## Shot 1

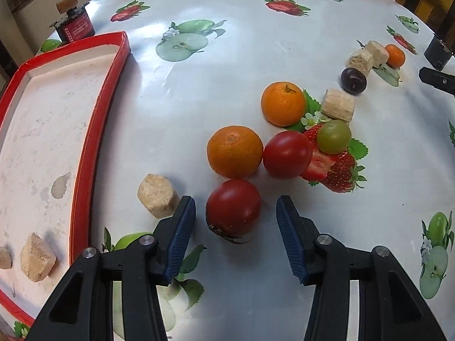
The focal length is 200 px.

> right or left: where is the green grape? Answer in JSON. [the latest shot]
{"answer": "right"}
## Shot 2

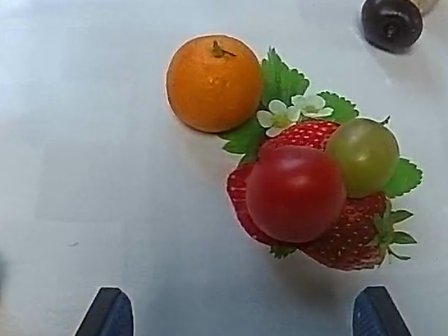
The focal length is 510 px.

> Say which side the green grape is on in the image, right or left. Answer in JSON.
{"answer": "right"}
